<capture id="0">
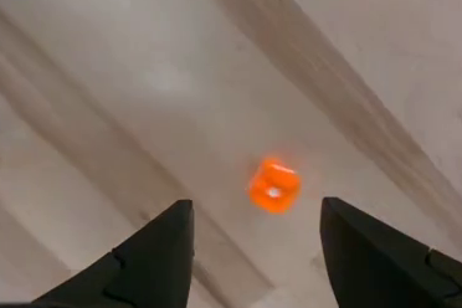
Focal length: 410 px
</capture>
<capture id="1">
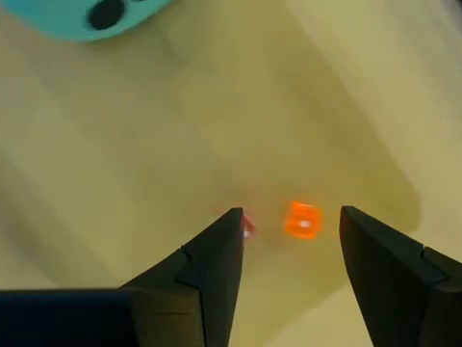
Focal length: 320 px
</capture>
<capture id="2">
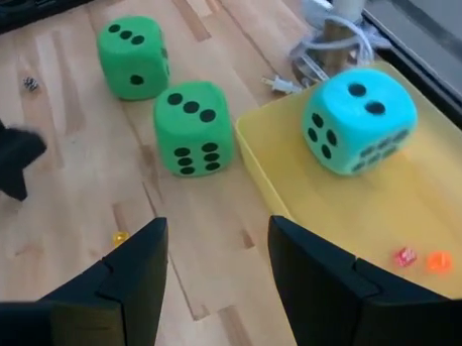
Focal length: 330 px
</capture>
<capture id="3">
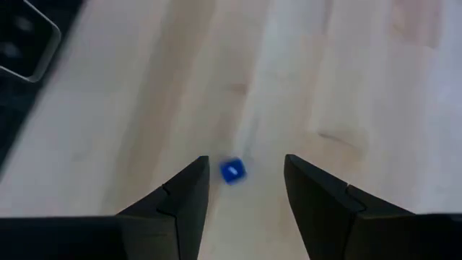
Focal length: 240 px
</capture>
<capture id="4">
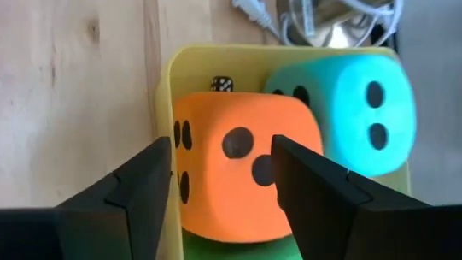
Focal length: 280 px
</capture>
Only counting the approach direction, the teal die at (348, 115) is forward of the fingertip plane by 6.4 cm.
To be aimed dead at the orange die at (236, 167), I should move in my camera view down.
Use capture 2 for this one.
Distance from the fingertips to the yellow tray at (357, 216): 29.2 cm.
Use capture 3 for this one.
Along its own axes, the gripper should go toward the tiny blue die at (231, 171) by 1.0 cm to the left and 2.0 cm down.
